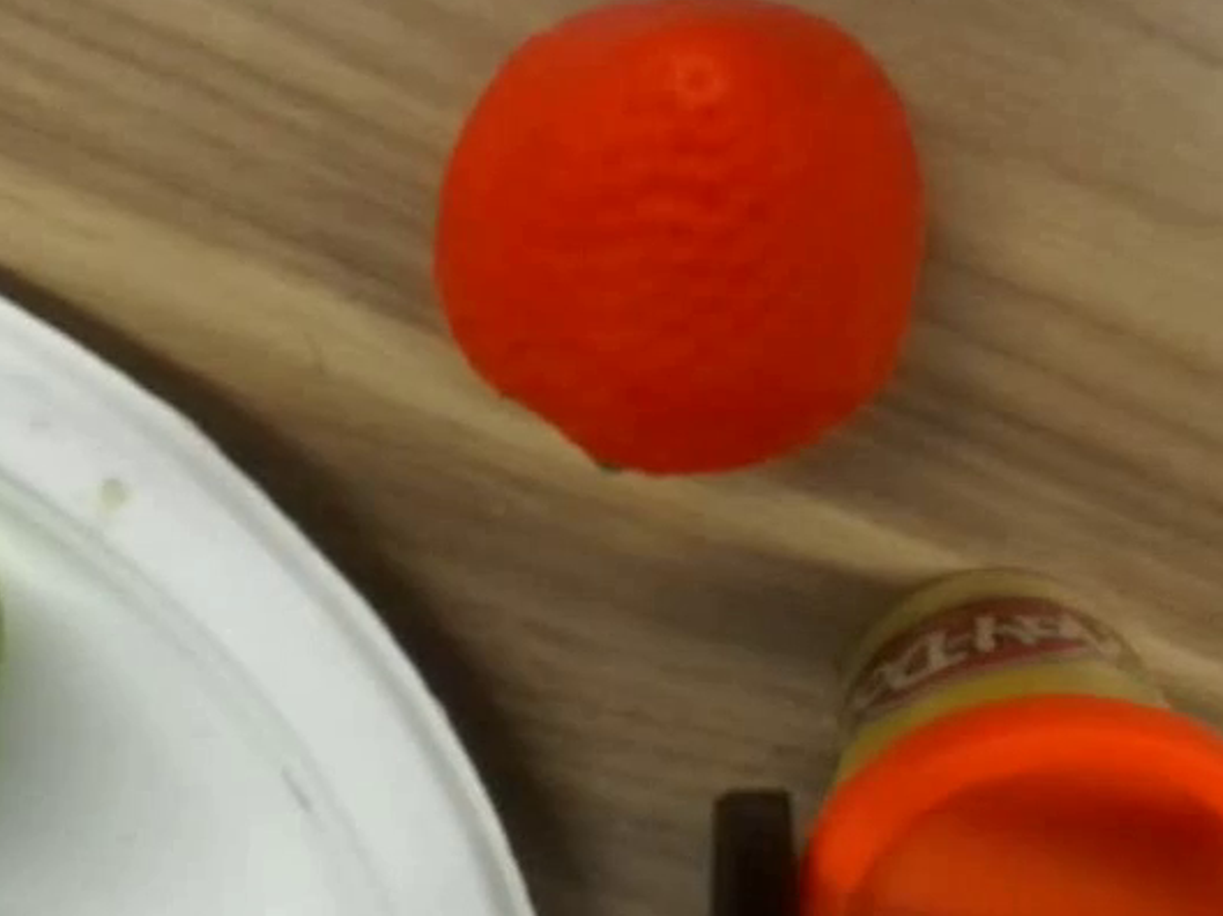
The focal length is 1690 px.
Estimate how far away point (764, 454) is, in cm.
16.1
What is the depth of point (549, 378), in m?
0.15
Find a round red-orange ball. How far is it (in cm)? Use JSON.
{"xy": [680, 197], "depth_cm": 13.8}
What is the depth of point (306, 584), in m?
0.18
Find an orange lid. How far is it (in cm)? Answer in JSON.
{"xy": [1060, 891], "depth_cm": 15.5}
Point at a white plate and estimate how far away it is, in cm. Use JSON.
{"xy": [186, 857], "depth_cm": 21.5}
